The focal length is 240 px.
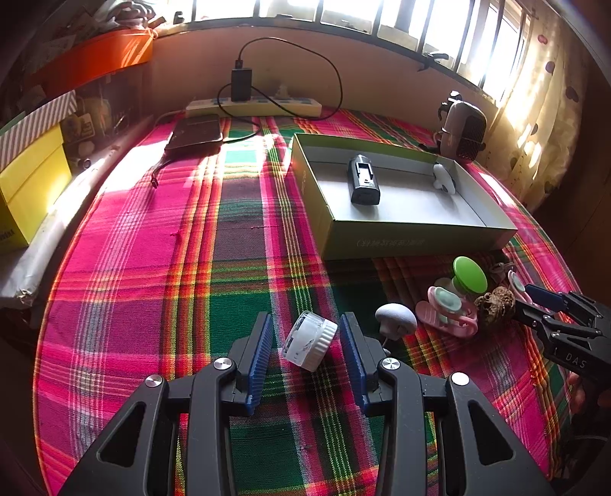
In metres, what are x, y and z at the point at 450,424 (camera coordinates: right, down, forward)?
(0.045, 0.052, 0.049)

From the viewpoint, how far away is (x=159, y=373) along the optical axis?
0.10 metres

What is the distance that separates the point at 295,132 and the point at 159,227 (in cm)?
24.9

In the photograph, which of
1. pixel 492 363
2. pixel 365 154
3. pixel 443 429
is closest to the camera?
pixel 443 429

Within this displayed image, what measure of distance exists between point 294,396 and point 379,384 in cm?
5.1

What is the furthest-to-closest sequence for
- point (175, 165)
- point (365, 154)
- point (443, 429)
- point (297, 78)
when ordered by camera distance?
point (297, 78) → point (365, 154) → point (175, 165) → point (443, 429)

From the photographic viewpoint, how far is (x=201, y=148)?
0.24 metres

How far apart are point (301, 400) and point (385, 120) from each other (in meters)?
0.61

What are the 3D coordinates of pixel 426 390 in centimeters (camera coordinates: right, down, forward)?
(4.3, 4.6, 6.5)

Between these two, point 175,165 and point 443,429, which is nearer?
point 443,429

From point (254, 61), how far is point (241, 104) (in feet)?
0.53

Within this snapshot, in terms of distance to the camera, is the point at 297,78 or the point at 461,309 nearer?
the point at 461,309

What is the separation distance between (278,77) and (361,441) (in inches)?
23.79

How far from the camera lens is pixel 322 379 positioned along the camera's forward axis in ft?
0.37

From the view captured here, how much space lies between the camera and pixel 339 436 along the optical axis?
0.09 m

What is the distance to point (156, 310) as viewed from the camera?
121 mm

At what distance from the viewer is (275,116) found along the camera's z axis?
370 millimetres

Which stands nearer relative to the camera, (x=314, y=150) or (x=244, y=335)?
(x=244, y=335)

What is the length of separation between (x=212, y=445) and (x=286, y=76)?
0.59 meters

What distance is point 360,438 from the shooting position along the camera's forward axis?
9.2cm

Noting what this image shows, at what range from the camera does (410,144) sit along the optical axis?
0.40 metres

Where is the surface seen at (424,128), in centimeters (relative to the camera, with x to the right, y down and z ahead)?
(34.7, -38.3, 54.7)

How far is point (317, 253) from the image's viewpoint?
0.17 metres
